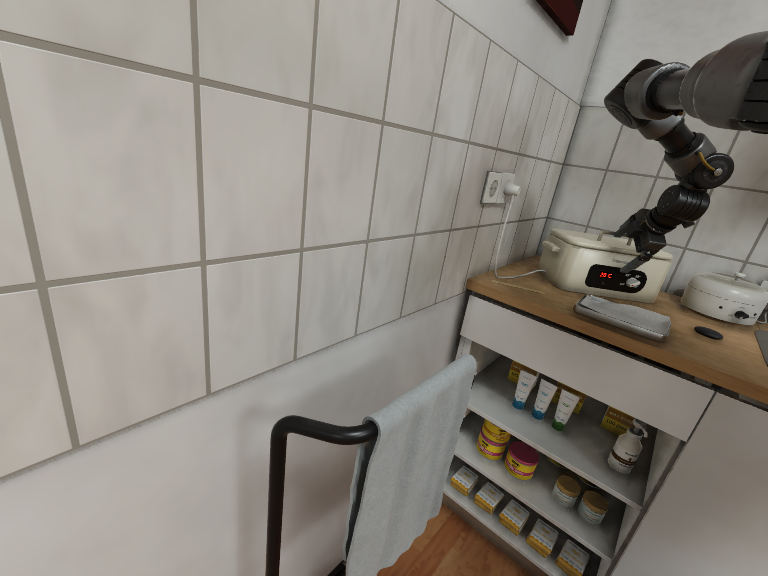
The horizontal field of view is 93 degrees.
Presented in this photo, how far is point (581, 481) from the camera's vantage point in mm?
1199

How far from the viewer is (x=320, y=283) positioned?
2.016 ft

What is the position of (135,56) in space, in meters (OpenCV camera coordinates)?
(-0.230, -0.214, 0.334)

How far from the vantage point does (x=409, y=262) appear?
80.1 cm

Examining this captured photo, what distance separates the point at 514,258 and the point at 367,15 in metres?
0.99

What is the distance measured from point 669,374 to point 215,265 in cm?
92.7

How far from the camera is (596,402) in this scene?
1.28 metres

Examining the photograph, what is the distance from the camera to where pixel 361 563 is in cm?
54.4

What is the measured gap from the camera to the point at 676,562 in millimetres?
850

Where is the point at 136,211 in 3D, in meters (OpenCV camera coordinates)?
(-0.258, -0.080, 0.377)

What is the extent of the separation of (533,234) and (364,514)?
1.19m

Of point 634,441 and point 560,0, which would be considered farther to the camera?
point 634,441

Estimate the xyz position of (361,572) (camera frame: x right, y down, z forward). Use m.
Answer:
(-0.034, 0.435, 0.553)

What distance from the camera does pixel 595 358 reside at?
882 millimetres

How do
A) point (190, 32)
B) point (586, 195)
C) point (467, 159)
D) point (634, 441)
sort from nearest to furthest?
point (190, 32)
point (467, 159)
point (634, 441)
point (586, 195)

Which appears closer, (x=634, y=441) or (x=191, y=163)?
(x=191, y=163)

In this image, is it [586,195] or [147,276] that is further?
[586,195]

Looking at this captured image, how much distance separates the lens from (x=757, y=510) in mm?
737

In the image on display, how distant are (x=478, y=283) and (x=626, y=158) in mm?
729

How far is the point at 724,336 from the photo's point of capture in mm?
915

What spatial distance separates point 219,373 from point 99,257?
0.23m

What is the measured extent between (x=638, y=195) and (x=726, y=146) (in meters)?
0.24

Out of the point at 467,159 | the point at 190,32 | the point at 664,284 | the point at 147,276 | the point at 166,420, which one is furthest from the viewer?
the point at 664,284
